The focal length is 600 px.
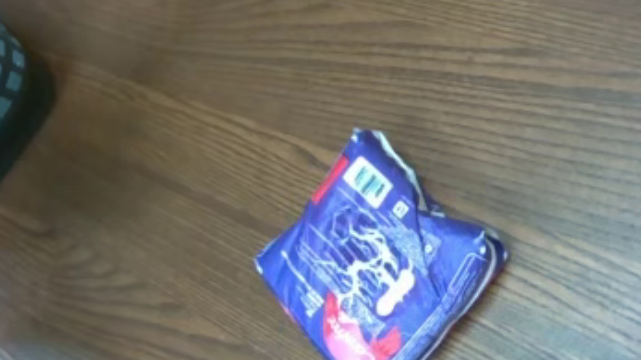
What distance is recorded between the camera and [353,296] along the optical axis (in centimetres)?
36.4

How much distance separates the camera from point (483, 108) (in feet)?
1.40

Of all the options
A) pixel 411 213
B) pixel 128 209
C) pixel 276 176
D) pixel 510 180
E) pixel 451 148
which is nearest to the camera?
pixel 411 213

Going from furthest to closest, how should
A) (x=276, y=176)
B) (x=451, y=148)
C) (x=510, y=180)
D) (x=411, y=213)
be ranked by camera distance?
(x=276, y=176) → (x=451, y=148) → (x=510, y=180) → (x=411, y=213)

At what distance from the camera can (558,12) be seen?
42.0 centimetres

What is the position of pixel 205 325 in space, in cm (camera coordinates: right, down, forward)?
(-9.1, 11.7, 48.5)

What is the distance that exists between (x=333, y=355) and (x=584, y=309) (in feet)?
0.52

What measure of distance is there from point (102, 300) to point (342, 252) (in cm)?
27.1

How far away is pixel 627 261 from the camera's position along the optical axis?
355 mm

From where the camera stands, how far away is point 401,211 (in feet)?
1.21

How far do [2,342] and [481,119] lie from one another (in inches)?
19.31

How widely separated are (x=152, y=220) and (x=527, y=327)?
1.090 ft

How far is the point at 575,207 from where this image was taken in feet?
1.24

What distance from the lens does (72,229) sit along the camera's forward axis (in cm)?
58.5

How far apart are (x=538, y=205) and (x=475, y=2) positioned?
16.7 cm

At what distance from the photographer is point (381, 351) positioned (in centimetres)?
35.5

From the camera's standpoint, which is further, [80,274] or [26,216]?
[26,216]

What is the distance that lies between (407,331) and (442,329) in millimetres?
23

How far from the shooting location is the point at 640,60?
38.4 centimetres

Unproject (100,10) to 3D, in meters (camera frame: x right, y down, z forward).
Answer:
(-0.232, -0.180, 0.656)

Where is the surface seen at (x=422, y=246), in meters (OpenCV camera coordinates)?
(0.062, 0.040, 0.358)

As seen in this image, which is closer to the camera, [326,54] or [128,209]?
[326,54]

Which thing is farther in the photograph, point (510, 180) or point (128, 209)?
point (128, 209)
